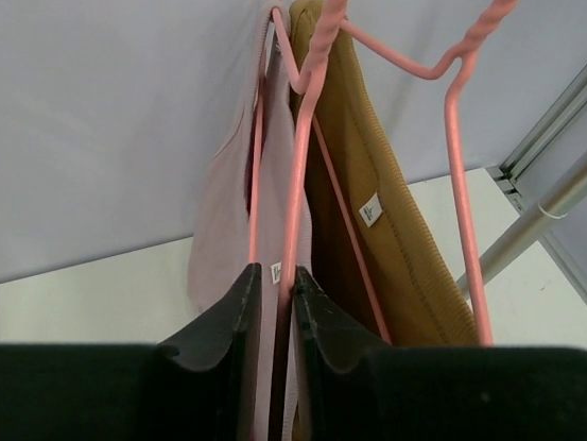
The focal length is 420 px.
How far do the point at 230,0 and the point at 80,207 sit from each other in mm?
268

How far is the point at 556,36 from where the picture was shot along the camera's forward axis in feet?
1.627

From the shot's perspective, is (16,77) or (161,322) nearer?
(16,77)

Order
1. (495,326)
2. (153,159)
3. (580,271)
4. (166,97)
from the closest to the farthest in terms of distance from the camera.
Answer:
(166,97), (153,159), (495,326), (580,271)

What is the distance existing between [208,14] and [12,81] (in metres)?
0.153

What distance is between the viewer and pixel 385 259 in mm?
200

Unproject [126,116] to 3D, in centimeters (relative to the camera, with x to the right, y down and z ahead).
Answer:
(-14.8, -9.2, 36.2)

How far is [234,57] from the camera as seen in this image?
35.3 centimetres

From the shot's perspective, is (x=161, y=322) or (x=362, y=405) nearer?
(x=362, y=405)

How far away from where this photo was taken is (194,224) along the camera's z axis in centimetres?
54.7

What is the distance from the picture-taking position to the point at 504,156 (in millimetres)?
726

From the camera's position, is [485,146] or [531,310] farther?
[485,146]

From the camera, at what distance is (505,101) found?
1.882 feet

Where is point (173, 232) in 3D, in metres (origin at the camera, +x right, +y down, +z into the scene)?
(-0.158, 0.015, 0.543)

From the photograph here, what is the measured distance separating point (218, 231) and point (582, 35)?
51.0cm

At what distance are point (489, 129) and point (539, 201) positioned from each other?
0.330 metres

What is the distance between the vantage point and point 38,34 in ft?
0.913

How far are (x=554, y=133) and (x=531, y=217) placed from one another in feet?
1.292

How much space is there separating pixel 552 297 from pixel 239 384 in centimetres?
64.2

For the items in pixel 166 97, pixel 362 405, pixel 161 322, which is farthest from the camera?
pixel 161 322

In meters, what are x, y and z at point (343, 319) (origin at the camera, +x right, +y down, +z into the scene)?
(0.011, 0.023, 0.096)

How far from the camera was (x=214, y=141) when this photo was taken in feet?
1.414

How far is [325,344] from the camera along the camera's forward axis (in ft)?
0.258
